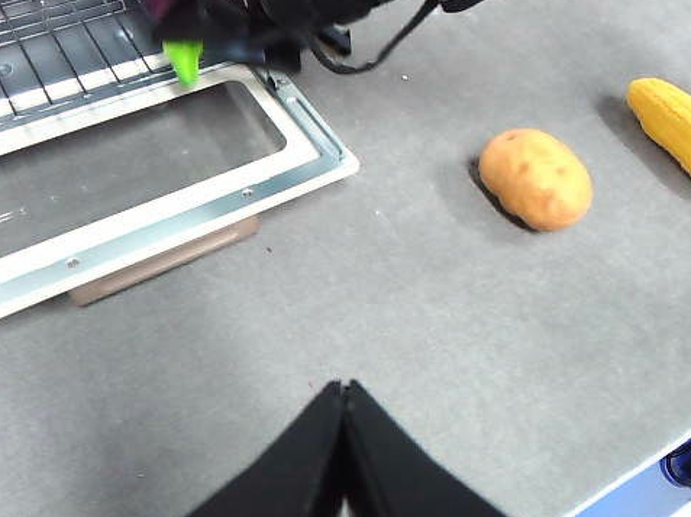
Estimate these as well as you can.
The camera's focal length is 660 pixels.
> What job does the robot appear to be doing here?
It seems to be moving a toy vegetable into or out of a small oven.
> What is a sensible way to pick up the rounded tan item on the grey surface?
Grip it gently across its narrower sides
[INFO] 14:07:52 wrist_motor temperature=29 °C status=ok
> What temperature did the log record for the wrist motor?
29 °C
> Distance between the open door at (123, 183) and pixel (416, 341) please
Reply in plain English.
The distance from the open door at (123, 183) to pixel (416, 341) is 0.255 m.
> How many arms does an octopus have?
An octopus has eight arms.
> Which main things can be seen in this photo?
Open oven door, wire rack, potato-like item, yellow item, dark purple item with green tip, gripper
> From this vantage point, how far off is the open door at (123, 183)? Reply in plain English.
Measured from the camera, the open door at (123, 183) is 0.509 m away.
